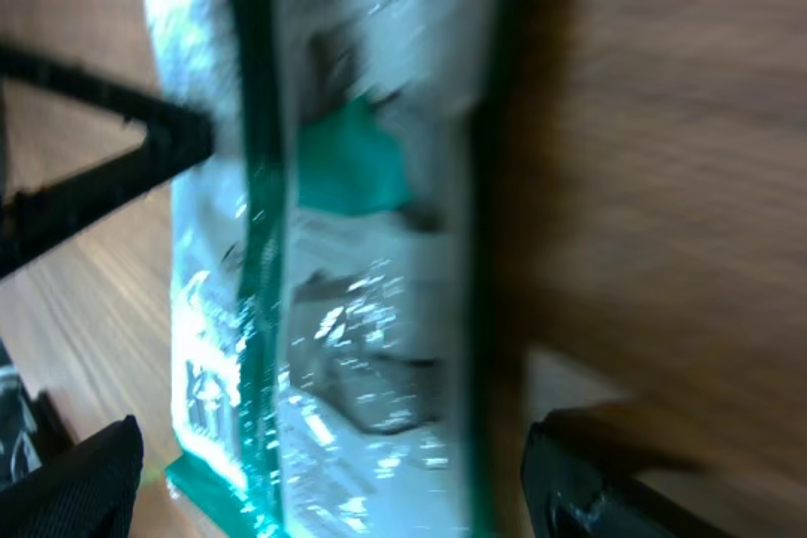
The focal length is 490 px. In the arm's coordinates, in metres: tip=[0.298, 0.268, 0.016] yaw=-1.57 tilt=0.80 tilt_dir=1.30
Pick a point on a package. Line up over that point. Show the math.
Package: pixel (323, 208)
Spot straight below the gripper: (394, 409)
Error right in the picture ≈ -0.022 m
Error up in the picture ≈ 0.043 m
Picture right, in the arm's axes = (cos(yaw), sin(yaw)) = (cos(-1.57), sin(-1.57)) = (0.001, -1.000)
Picture up, in the arm's axes = (-sin(yaw), cos(yaw)) = (1.000, 0.001)
Move = error right × picture right + error up × picture up = -0.022 × (0.001, -1.000) + 0.043 × (1.000, 0.001) = (0.043, 0.022) m
New position = tip + move = (0.298, 0.268) + (0.043, 0.022) = (0.341, 0.290) m
Length of the move = √(0.043² + 0.022²) = 0.048 m
Lined up before moving (within 0.02 m)? 0.048 ≥ 0.02, so no
